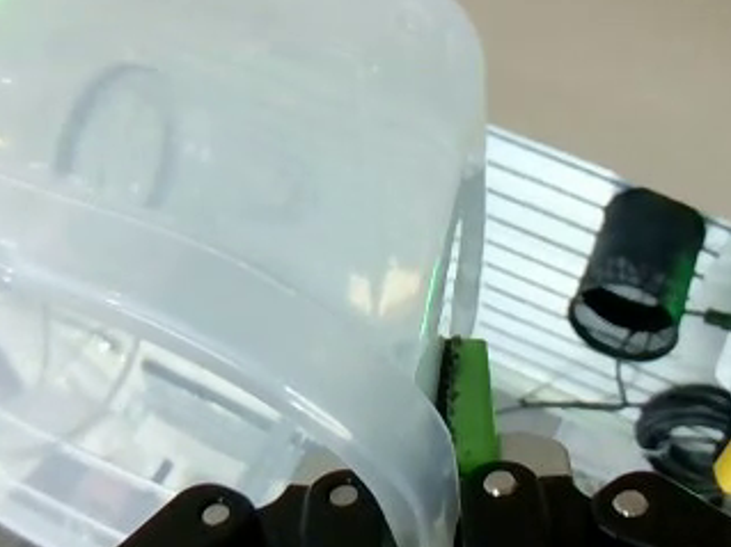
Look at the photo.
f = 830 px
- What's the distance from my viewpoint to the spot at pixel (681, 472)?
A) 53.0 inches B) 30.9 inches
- B
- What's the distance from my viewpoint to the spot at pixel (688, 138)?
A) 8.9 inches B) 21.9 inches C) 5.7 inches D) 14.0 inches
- D
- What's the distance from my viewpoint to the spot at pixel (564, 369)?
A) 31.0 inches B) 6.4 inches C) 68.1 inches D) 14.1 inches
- A
